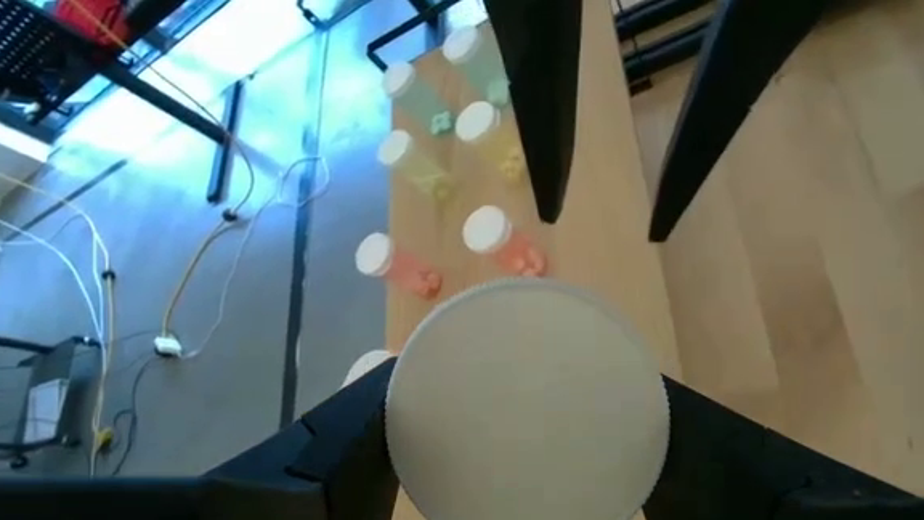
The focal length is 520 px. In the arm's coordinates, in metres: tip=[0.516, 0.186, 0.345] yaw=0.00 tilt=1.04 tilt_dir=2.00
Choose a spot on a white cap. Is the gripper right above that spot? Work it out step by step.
White cap: pixel (486, 227)
Going straight down, the gripper lands at: (518, 385)
Gap right in the picture ~ -0.072 m
Gap up in the picture ~ 0.143 m
Picture right, in the arm's axes = (cos(yaw), sin(yaw)) = (cos(0.00), sin(0.00)) = (1.000, 0.000)
Picture up, in the arm's axes = (-sin(yaw), cos(yaw)) = (0.000, 1.000)
Move = gap right * picture right + gap up * picture up = -0.072 * (1.000, 0.000) + 0.143 * (0.000, 1.000) = (-0.072, 0.143) m
New position = tip + move = (0.516, 0.186) + (-0.072, 0.143) = (0.444, 0.329) m
Distance to move = sqrt((-0.072)**2 + 0.143**2) = 0.160 m
Lined up (within 0.02 m)? 0.160 >= 0.02, so no
